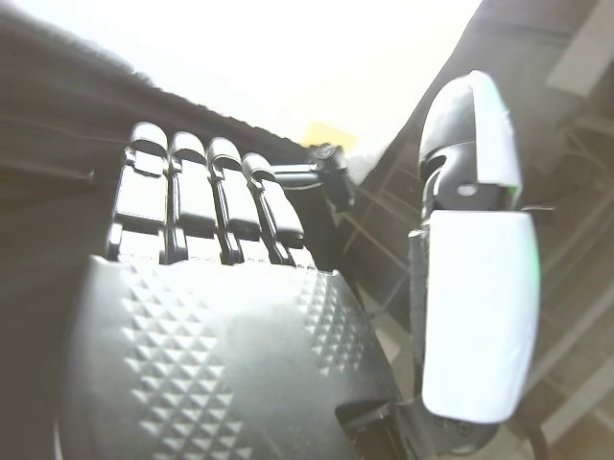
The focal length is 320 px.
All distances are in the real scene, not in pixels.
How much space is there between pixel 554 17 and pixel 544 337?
1.813 metres

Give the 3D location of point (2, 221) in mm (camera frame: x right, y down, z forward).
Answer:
(-400, -39, 391)

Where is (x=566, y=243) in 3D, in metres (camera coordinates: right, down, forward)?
(1.489, -0.053, 1.868)

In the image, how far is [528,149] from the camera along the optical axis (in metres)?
1.830

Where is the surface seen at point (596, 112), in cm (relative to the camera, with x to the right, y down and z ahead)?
(144.6, -72.6, 159.2)

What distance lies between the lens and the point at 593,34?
1495mm

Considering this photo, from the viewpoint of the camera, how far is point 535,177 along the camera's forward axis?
1.850 m

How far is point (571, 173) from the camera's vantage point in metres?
1.746

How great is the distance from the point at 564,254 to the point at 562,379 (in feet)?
2.505

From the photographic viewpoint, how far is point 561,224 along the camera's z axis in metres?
1.853

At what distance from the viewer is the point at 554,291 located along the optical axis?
1.946 meters

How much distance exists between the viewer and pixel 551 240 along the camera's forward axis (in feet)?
6.270

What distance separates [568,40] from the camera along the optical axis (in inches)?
61.67

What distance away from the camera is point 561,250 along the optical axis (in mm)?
1889
